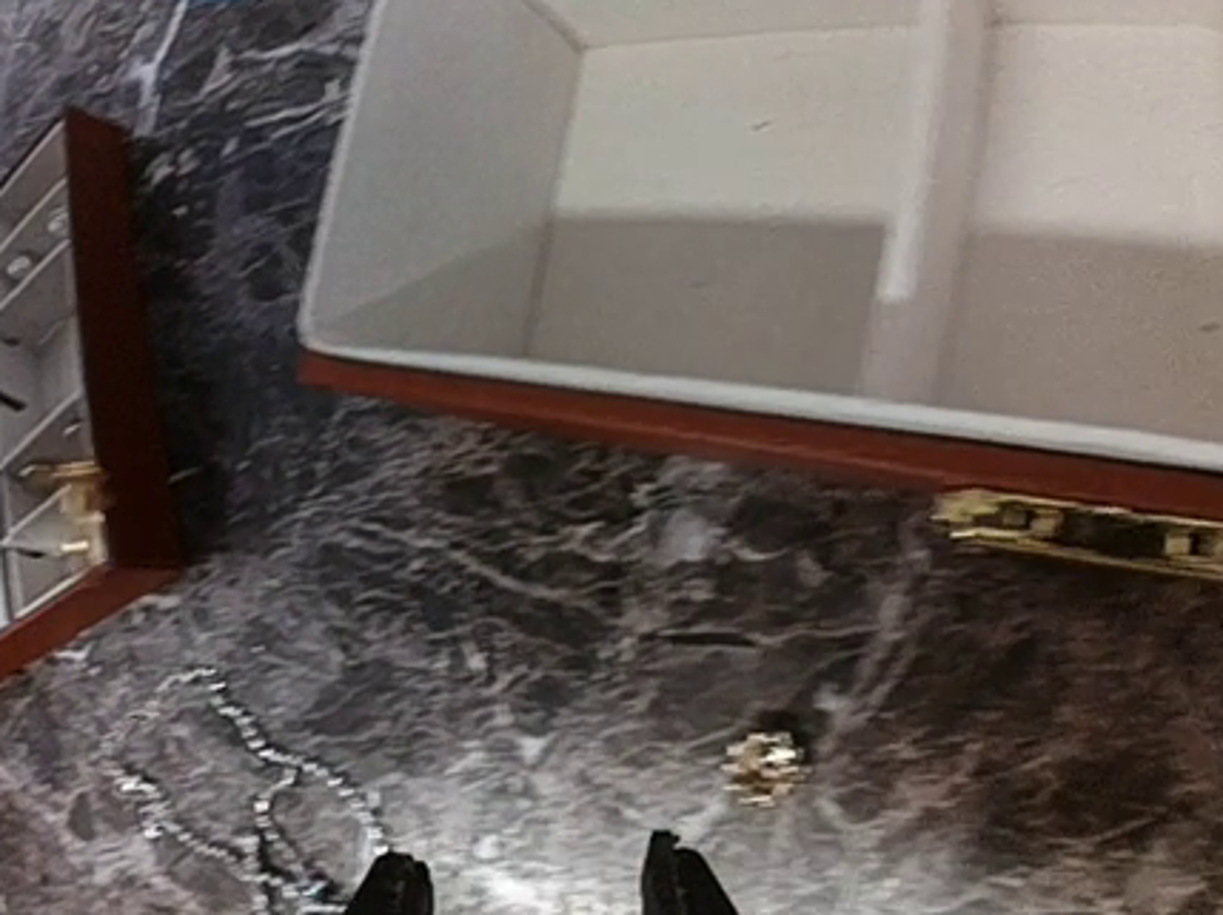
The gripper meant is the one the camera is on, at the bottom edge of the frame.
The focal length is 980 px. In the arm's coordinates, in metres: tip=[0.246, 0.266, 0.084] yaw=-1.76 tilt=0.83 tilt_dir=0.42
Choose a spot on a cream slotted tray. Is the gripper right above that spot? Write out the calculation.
Cream slotted tray: at (1064, 146)
Where the gripper would land: (758, 782)
Offset right in the image ≈ 0.058 m
Offset up in the image ≈ 0.100 m
Image right, in the arm's axes = (cos(yaw), sin(yaw)) = (cos(-1.76), sin(-1.76)) = (-0.188, -0.982)
Image up, in the arm's axes = (-sin(yaw), cos(yaw)) = (0.982, -0.188)
Move = offset right × image right + offset up × image up = 0.058 × (-0.188, -0.982) + 0.100 × (0.982, -0.188) = (0.087, -0.076) m
Goal = tip + move = (0.246, 0.266) + (0.087, -0.076) = (0.333, 0.190) m
Length of the move = √(0.087² + (-0.076)²) = 0.116 m
Lined up (within 0.02 m)? 0.116 ≥ 0.02, so no
